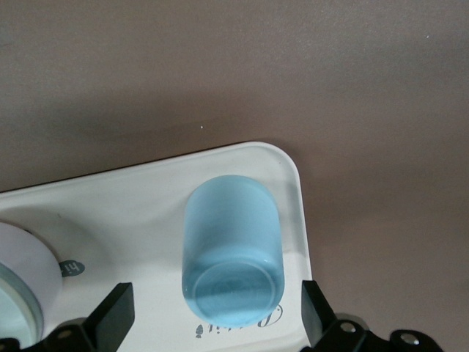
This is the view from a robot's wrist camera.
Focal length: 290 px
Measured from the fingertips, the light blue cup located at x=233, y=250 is 3.6 cm away.
